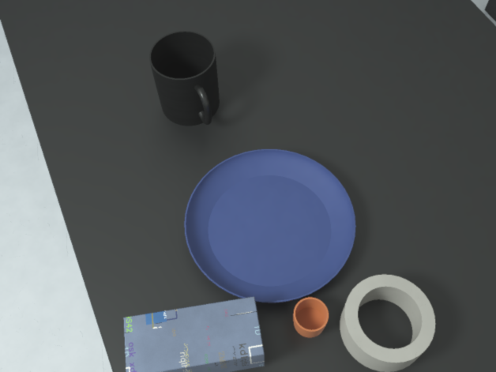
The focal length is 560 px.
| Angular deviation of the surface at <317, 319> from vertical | 90° |
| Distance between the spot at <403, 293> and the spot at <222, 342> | 23.0 cm |
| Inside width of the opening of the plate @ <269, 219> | 22.8 cm |
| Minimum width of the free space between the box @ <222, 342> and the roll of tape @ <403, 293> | 10.2 cm |
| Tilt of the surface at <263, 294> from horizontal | 32° |
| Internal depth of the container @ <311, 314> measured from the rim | 2.9 cm |
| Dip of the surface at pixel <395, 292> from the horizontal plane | 90° |
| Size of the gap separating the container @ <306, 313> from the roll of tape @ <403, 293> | 1.8 cm |
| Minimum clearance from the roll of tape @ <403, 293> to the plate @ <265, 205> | 3.0 cm |
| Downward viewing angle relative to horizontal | 60° |
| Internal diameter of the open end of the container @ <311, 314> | 3.9 cm |
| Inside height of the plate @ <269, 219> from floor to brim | 2.4 cm |
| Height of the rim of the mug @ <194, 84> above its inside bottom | 10.5 cm |
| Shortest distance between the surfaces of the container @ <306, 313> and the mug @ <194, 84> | 29.4 cm |
